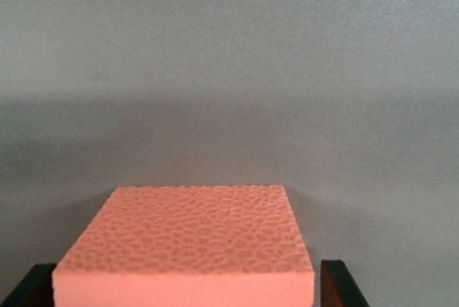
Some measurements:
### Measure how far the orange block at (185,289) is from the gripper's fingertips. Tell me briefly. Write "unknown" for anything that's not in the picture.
Looks like 6.6 cm.

